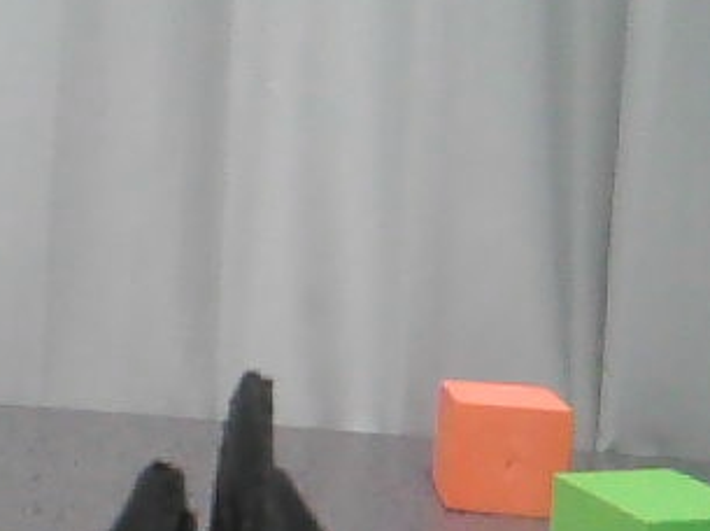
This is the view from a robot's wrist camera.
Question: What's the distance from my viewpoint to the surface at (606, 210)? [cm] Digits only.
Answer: 79.7

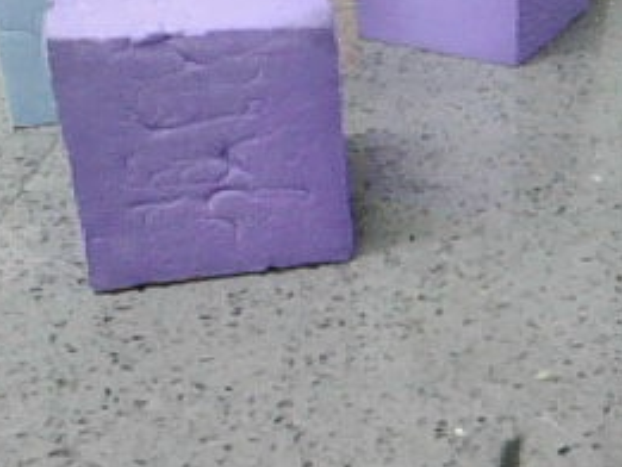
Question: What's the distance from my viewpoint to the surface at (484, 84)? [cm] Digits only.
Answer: 35.9

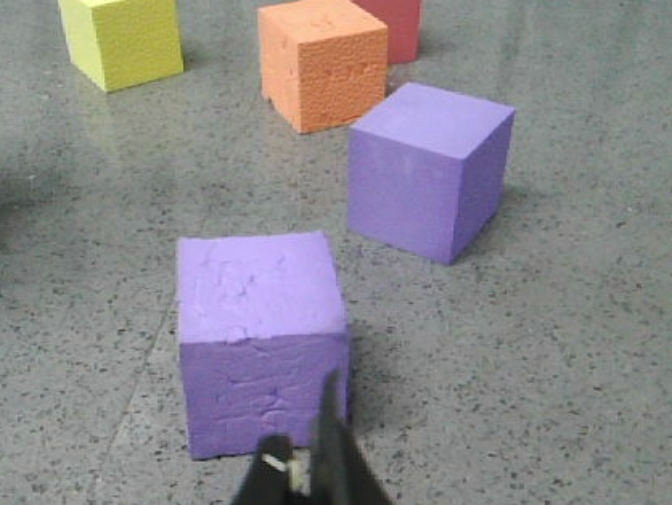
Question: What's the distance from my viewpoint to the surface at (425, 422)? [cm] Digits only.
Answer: 31.1

